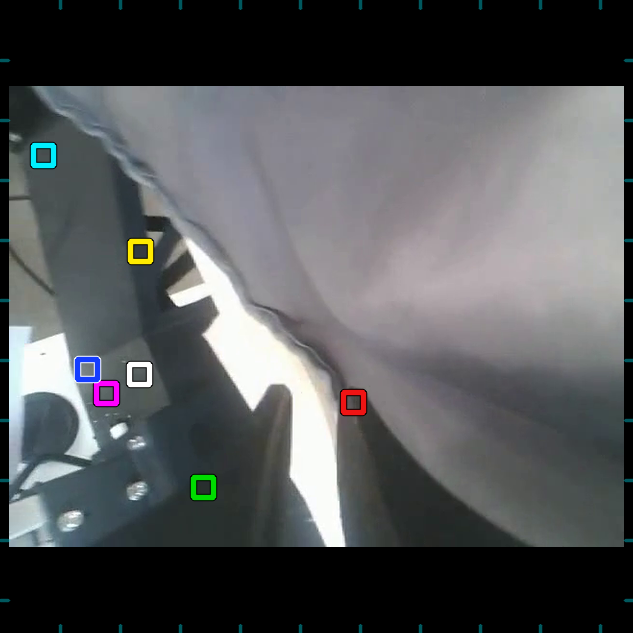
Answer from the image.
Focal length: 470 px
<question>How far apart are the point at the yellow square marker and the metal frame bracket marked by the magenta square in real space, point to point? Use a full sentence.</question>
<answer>The actual distance between the point at the yellow square marker and the metal frame bracket marked by the magenta square is close to 0.158 meters.</answer>
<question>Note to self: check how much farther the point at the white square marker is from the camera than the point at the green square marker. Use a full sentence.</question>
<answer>The difference in camera distance, the point at the white square marker minus the point at the green square marker, is 0.359 meters.</answer>
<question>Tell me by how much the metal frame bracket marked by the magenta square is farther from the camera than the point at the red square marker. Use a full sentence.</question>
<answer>The depth gap between the point at the red square marker and the farther metal frame bracket marked by the magenta square is 0.348 meters.</answer>
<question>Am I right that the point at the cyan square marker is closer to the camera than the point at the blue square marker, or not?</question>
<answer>Yes</answer>
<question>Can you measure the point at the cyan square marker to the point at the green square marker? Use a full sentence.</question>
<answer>Taking depth into account, the point at the cyan square marker and the point at the green square marker are 0.354 meters apart.</answer>
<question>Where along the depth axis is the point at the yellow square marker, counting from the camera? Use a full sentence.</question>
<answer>The point at the yellow square marker has a depth from the camera of 0.384 meters.</answer>
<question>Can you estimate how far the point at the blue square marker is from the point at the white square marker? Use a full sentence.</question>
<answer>The 3D distance between the point at the white square marker and the point at the blue square marker comes to 0.077 meters.</answer>
